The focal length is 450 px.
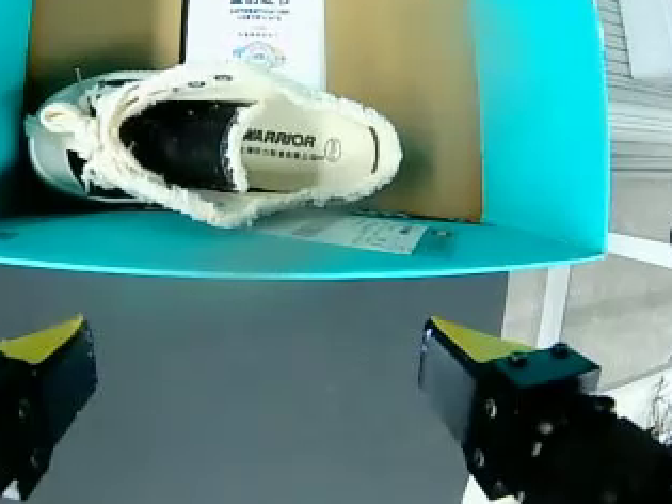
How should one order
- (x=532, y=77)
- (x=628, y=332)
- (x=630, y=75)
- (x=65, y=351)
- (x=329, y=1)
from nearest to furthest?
(x=65, y=351)
(x=532, y=77)
(x=329, y=1)
(x=630, y=75)
(x=628, y=332)

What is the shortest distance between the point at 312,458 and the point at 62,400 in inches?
13.88

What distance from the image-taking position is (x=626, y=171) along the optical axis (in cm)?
106.6

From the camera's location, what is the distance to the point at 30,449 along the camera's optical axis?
0.07 m

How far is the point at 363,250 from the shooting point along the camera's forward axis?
232 millimetres

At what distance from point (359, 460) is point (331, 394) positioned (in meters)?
0.09

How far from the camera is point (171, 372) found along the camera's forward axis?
358 millimetres

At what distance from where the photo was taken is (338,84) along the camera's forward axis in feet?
1.10

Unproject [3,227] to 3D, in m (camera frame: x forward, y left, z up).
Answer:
(0.232, 0.212, 0.007)

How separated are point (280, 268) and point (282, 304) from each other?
164 mm

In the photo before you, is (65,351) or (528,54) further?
(528,54)

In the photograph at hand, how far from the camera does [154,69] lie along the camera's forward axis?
12.13 inches

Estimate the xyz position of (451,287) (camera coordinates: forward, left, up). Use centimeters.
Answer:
(38.5, -10.1, -3.3)

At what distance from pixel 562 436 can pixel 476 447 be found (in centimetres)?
2.6

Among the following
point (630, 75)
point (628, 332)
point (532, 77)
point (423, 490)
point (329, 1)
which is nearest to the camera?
point (532, 77)

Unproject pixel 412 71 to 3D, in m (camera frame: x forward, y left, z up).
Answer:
(0.342, -0.066, 0.143)

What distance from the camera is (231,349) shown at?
14.26 inches

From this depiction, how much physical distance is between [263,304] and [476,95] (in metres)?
0.25

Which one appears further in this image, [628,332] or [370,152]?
[628,332]

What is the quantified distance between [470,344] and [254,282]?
0.27 metres

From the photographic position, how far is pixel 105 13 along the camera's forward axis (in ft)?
0.95

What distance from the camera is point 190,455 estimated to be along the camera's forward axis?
377 mm

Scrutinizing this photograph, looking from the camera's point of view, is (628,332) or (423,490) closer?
(423,490)
